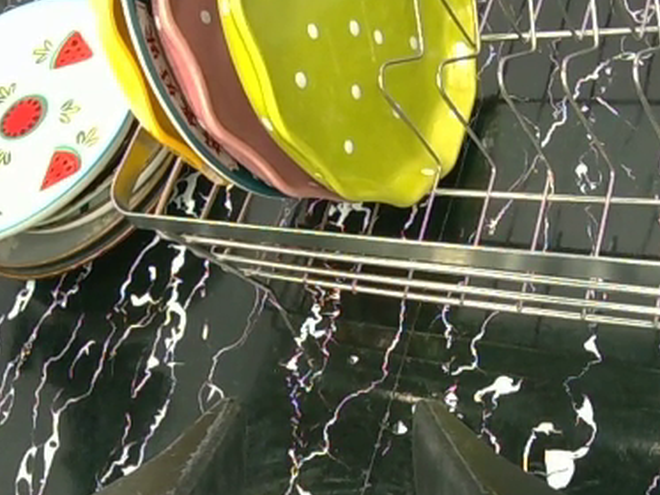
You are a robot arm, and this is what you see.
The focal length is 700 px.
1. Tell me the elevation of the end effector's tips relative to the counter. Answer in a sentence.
I'd estimate 0.20 metres.
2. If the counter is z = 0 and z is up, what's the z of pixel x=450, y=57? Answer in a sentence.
It's 0.04 metres up.
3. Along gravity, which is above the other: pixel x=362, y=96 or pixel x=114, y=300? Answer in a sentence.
It's pixel x=362, y=96.
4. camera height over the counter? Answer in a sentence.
The camera is at 0.33 metres.
